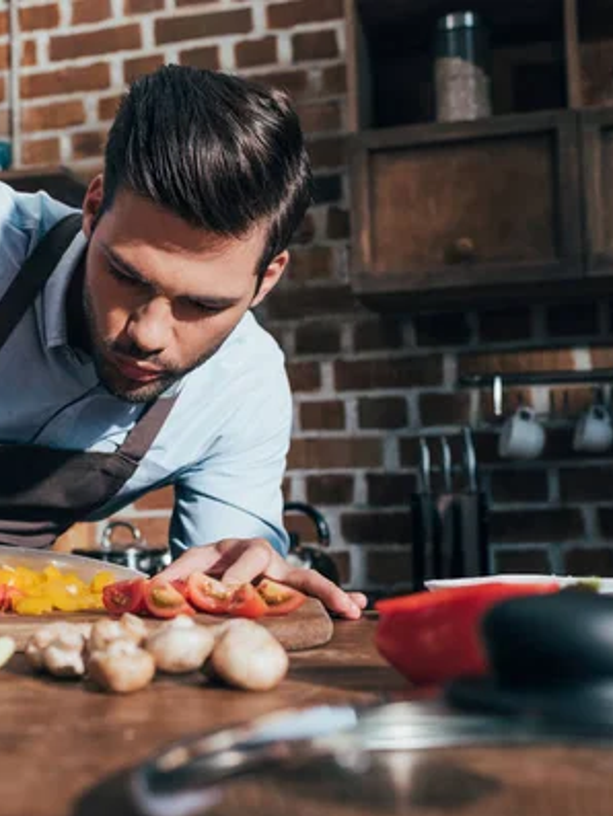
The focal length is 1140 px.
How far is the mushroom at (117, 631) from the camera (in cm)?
84.7
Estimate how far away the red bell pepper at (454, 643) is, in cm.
77.7
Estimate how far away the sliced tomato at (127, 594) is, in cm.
116.5
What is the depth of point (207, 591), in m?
1.16
